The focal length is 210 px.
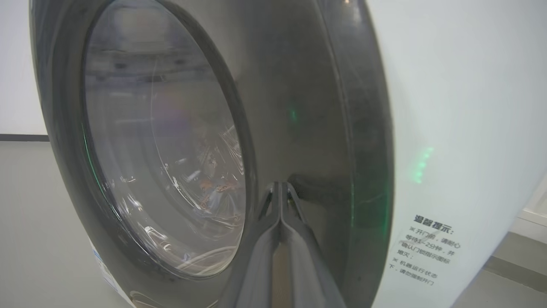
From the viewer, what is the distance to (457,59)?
3.32 inches

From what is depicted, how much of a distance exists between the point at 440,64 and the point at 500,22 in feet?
0.08

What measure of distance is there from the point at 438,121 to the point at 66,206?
101.4cm

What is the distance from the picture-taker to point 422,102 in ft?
0.30

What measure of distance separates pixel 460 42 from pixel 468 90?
0.02 metres

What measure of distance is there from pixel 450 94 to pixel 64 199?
1060 mm

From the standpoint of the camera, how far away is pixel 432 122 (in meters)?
0.09

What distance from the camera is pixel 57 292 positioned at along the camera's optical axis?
0.47 metres

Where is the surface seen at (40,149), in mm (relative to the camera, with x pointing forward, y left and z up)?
(960, 1124, 22)

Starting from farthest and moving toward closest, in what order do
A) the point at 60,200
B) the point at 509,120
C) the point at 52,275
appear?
the point at 60,200 → the point at 52,275 → the point at 509,120

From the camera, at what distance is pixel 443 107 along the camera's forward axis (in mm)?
90

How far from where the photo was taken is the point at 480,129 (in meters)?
0.09

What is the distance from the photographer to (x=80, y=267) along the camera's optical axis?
53.9 cm

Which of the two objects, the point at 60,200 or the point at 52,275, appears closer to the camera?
the point at 52,275

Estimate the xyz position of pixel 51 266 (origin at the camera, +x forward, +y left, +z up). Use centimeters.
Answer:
(52.5, 59.2, -30.1)

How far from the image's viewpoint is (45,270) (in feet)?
1.68

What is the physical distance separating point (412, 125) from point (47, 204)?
105.6cm

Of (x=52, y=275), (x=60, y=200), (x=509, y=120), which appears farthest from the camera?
(x=60, y=200)

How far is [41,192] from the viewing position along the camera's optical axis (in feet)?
2.42

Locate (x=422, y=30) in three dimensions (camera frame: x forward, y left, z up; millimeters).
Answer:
(87, -63, 52)
